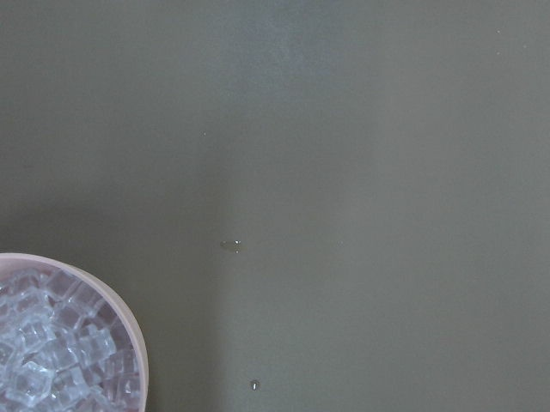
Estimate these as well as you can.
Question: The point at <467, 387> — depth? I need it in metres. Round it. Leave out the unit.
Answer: 0.39

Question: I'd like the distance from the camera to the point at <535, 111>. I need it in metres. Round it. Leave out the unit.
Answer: 0.42

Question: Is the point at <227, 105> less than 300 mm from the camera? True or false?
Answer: false

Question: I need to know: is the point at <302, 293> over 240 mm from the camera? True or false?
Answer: true

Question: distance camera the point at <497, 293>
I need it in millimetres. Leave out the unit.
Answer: 400

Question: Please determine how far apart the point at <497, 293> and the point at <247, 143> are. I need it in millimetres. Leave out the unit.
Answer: 294

